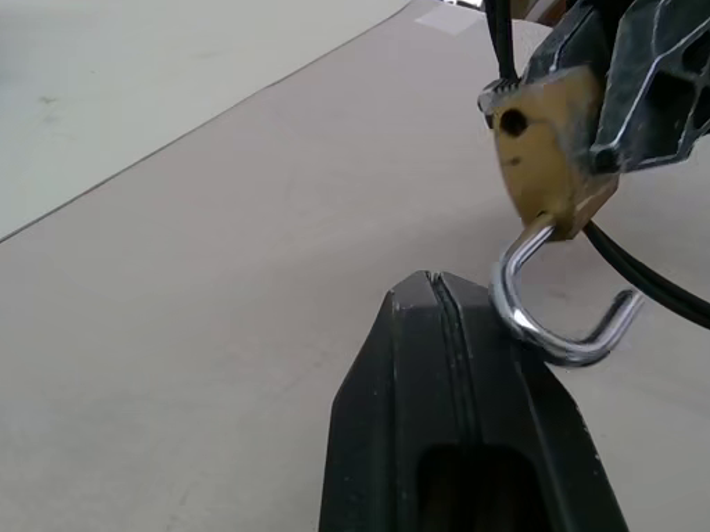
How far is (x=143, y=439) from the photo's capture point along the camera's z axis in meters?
0.21

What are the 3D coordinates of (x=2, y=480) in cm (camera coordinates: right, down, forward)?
(-11.9, 7.3, 19.1)

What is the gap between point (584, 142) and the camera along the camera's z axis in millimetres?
83

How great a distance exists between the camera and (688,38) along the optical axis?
0.09 m

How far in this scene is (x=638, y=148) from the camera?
8.4cm

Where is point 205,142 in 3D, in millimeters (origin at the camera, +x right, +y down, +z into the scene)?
(-101, -84, 378)

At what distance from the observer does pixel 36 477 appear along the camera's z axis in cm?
19.2

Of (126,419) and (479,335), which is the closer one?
(479,335)

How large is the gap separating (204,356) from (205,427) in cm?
3.5

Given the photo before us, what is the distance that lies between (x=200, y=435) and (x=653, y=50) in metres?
0.19

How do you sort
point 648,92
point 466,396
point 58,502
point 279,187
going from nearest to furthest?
point 466,396 < point 648,92 < point 58,502 < point 279,187

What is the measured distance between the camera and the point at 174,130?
1.262ft

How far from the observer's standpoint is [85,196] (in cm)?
32.0

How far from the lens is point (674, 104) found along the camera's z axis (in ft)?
0.29

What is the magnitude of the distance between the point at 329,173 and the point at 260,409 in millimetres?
181

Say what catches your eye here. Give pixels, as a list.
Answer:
- silvery shackle [580,351]

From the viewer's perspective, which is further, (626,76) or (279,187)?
(279,187)
